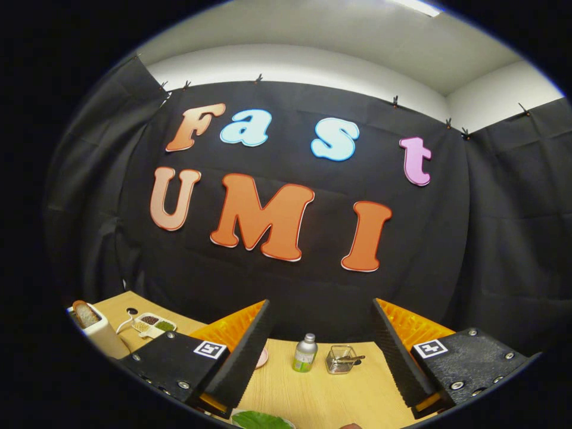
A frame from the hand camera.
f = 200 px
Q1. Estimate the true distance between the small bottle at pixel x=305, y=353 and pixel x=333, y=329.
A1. Approximately 13.1 inches

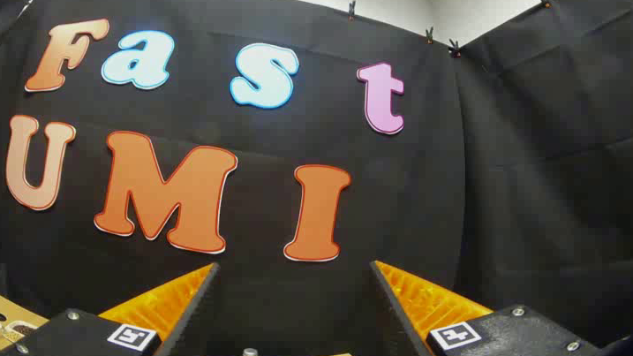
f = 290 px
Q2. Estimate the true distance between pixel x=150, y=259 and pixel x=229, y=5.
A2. Approximately 42.0 inches

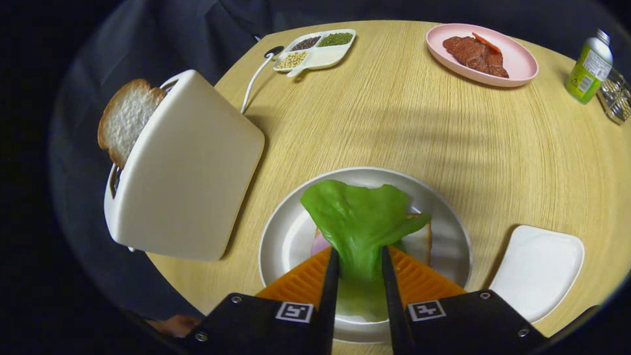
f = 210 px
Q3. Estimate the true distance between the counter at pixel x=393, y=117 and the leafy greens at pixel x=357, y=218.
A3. Approximately 6.4 inches

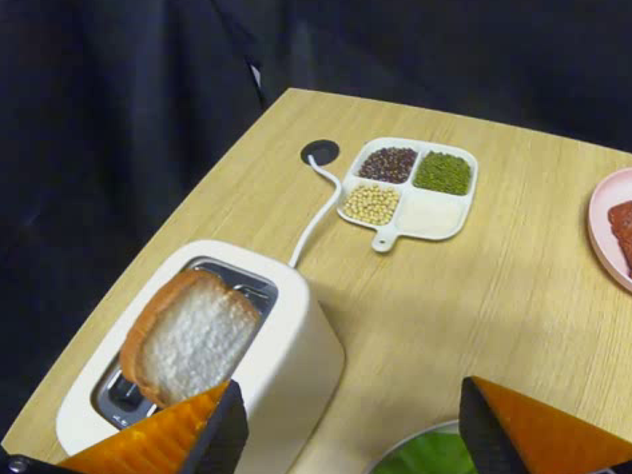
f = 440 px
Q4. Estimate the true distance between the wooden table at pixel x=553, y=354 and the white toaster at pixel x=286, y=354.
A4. Approximately 10.6 inches

